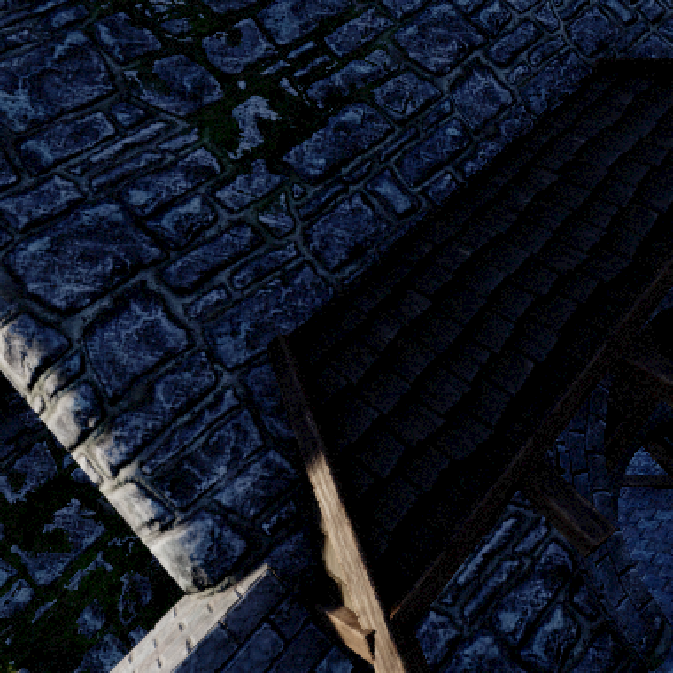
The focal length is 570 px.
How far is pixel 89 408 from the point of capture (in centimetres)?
334

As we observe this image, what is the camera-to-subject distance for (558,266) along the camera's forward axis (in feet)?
13.2

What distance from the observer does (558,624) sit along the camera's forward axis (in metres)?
4.03

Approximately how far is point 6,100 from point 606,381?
4649 millimetres

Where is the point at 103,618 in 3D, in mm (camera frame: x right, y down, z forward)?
(-3040, 3611, 7242)

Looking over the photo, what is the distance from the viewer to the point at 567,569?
415 cm

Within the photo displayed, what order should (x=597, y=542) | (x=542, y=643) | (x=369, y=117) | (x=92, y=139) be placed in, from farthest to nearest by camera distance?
(x=369, y=117)
(x=542, y=643)
(x=92, y=139)
(x=597, y=542)

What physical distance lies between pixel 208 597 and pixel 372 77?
4.00 meters

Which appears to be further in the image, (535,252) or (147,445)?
(535,252)

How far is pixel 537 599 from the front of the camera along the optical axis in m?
4.02

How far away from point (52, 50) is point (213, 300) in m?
2.10

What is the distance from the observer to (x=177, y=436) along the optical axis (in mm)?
3392

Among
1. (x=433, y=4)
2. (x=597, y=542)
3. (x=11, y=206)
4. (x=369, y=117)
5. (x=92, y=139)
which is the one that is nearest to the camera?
(x=597, y=542)

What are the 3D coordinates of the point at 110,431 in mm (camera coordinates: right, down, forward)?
(-1392, 569, 3353)

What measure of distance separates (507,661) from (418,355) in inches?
77.6

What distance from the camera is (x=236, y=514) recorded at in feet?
11.3

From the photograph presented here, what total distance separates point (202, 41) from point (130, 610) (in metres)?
6.90

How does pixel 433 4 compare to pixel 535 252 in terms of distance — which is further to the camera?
pixel 433 4

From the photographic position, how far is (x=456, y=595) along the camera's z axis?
3813mm

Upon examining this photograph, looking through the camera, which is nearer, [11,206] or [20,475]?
[11,206]

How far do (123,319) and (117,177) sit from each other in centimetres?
98

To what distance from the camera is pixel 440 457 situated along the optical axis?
128 inches

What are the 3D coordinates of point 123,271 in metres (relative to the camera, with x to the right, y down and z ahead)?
(-1.38, -0.42, 3.45)
